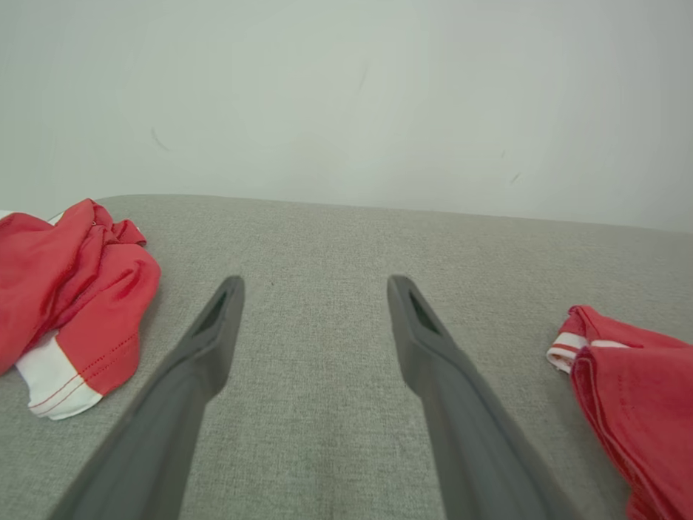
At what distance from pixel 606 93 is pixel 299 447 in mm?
605

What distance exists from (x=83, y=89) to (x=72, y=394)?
508 mm

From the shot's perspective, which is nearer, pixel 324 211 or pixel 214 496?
pixel 214 496

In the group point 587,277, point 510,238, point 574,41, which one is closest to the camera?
point 587,277

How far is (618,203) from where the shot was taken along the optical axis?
1.983 feet

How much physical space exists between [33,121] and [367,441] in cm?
65.8

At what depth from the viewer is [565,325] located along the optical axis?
239 millimetres

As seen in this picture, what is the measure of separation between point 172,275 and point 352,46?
38.7 centimetres

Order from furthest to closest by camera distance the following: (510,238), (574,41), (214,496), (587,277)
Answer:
(574,41) → (510,238) → (587,277) → (214,496)

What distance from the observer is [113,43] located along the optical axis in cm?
44.9

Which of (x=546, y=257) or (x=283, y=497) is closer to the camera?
(x=283, y=497)

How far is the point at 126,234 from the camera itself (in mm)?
292

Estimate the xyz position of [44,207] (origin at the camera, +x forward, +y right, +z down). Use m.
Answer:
(0.563, -0.525, -0.091)

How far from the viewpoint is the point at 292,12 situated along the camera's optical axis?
0.448 meters

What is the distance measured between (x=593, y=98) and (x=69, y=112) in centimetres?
76.2

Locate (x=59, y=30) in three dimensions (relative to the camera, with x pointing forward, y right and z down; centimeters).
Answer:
(43.5, -39.5, -31.8)

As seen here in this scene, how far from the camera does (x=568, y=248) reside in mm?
368

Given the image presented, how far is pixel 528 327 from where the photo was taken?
0.256m

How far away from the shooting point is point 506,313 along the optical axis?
0.873ft

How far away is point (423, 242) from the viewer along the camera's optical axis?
0.347 meters

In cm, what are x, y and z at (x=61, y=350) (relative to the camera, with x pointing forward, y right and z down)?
(18.2, -15.7, 5.1)

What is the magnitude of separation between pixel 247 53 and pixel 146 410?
20.45 inches

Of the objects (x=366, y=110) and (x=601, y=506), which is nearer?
(x=601, y=506)
